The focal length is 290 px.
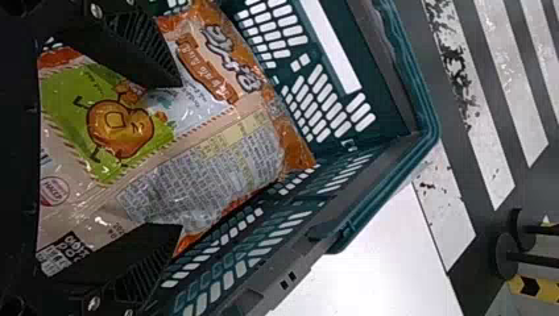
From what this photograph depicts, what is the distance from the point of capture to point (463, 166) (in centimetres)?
188.8

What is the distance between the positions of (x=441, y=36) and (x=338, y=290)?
2.134 metres

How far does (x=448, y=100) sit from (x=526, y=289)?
138.0 cm

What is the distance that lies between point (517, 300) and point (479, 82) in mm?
1570

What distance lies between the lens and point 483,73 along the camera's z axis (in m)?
2.174

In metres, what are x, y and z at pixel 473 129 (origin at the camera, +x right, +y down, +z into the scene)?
(1.379, -0.192, 2.013)

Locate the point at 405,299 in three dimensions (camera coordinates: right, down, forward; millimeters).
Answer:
(176, 200, 396)

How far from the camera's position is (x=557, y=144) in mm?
2778

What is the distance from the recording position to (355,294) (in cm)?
35.2

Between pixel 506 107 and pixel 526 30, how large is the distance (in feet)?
3.319

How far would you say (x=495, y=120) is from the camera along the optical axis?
2.186 metres

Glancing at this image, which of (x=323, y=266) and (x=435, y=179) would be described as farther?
(x=435, y=179)

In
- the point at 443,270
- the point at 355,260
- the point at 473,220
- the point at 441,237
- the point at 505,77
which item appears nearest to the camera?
the point at 355,260

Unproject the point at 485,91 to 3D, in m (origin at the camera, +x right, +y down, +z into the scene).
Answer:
(1.575, -0.500, 2.165)

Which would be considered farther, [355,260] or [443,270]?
[443,270]

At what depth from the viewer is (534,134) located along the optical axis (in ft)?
8.318

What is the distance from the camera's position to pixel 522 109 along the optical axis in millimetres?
2467

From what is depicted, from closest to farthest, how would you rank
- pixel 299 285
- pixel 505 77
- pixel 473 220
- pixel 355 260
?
pixel 299 285
pixel 355 260
pixel 473 220
pixel 505 77

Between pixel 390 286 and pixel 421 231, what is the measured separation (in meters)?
0.099

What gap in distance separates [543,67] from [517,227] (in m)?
1.799

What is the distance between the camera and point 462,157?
1894 mm

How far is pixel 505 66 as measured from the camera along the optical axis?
2393 mm
